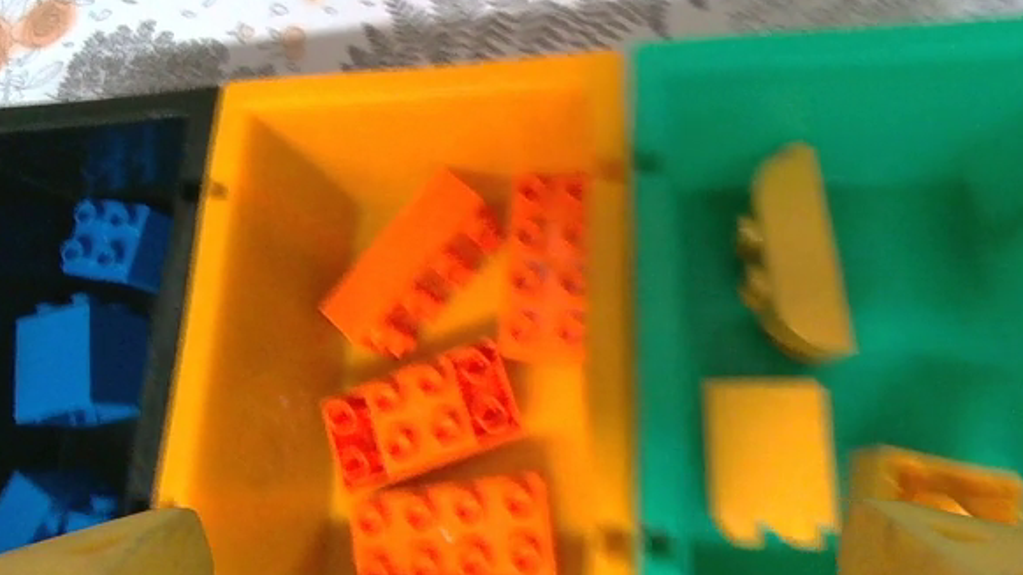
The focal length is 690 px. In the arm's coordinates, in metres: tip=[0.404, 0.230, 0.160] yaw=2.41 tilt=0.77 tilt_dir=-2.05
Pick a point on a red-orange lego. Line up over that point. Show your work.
Red-orange lego: pixel (478, 531)
Spot straight below the gripper: (590, 517)
Gap right in the picture ≈ -0.042 m
Gap up in the picture ≈ -0.006 m
Picture right, in the arm's axes = (cos(yaw), sin(yaw)) = (cos(2.41), sin(2.41)) = (-0.744, 0.668)
Picture up, in the arm's axes = (-sin(yaw), cos(yaw)) = (-0.668, -0.744)
Move = gap right × picture right + gap up × picture up = -0.042 × (-0.744, 0.668) + (-0.006) × (-0.668, -0.744) = (0.035, -0.024) m
New position = tip + move = (0.404, 0.230) + (0.035, -0.024) = (0.439, 0.206) m
Distance to move = √(0.035² + (-0.024)²) = 0.042 m
Lined up before the move (within 0.02 m)? 0.042 ≥ 0.02, so no
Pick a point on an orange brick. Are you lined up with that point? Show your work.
Orange brick: pixel (544, 294)
Spot straight below the gripper: (590, 517)
Gap right in the picture ≈ -0.019 m
Gap up in the picture ≈ 0.068 m
Picture right, in the arm's axes = (cos(yaw), sin(yaw)) = (cos(2.41), sin(2.41)) = (-0.744, 0.668)
Picture up, in the arm's axes = (-sin(yaw), cos(yaw)) = (-0.668, -0.744)
Move = gap right × picture right + gap up × picture up = -0.019 × (-0.744, 0.668) + 0.068 × (-0.668, -0.744) = (-0.031, -0.063) m
New position = tip + move = (0.404, 0.230) + (-0.031, -0.063) = (0.373, 0.167) m
Distance to move = √((-0.031)² + (-0.063)²) = 0.070 m
Lined up (within 0.02 m)? 0.070 ≥ 0.02, so no
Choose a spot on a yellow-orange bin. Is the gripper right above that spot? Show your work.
Yellow-orange bin: pixel (319, 157)
Spot straight below the gripper: (590, 517)
Gap right in the picture ≈ -0.087 m
Gap up in the picture ≈ 0.112 m
Picture right, in the arm's axes = (cos(yaw), sin(yaw)) = (cos(2.41), sin(2.41)) = (-0.744, 0.668)
Picture up, in the arm's axes = (-sin(yaw), cos(yaw)) = (-0.668, -0.744)
Move = gap right × picture right + gap up × picture up = -0.087 × (-0.744, 0.668) + 0.112 × (-0.668, -0.744) = (-0.010, -0.141) m
New position = tip + move = (0.404, 0.230) + (-0.010, -0.141) = (0.394, 0.089) m
Distance to move = √((-0.010)² + (-0.141)²) = 0.141 m
Lined up (within 0.02 m)? 0.141 ≥ 0.02, so no
